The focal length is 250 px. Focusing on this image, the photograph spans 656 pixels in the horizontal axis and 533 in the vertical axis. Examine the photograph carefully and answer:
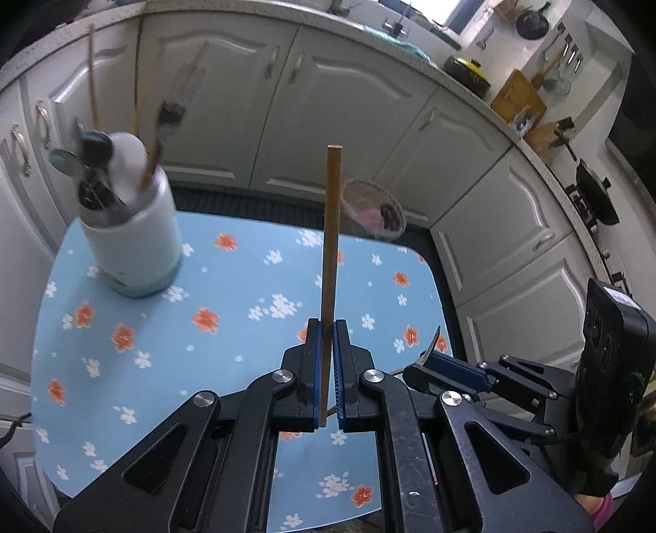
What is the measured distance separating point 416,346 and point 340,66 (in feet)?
2.343

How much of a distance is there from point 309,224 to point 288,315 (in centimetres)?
80.7

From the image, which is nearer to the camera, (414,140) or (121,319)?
(121,319)

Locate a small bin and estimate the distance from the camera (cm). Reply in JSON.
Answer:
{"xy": [375, 208], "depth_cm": 96.2}

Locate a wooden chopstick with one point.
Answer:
(330, 245)

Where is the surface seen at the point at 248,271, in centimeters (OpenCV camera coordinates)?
(-9.2, 0.3, 29.6)

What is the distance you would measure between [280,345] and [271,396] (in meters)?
0.206

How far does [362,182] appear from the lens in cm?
91.2

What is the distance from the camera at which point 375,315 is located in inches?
13.14

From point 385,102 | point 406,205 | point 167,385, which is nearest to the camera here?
point 167,385

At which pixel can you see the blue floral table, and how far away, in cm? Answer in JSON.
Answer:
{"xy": [230, 294], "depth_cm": 27.2}

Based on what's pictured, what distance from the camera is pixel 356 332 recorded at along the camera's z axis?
1.015ft

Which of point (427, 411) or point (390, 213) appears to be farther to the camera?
point (390, 213)

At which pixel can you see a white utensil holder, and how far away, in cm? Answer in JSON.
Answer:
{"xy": [133, 241], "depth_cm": 16.4}

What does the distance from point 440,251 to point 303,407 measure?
1.260m

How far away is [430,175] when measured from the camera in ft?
3.090

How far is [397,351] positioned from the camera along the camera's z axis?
31.8 centimetres

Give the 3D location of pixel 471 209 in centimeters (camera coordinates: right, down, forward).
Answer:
(67.8, -27.0, 100.2)

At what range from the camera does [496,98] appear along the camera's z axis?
2.518 ft

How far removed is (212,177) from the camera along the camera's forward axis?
0.852m

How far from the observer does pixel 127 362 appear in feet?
0.616
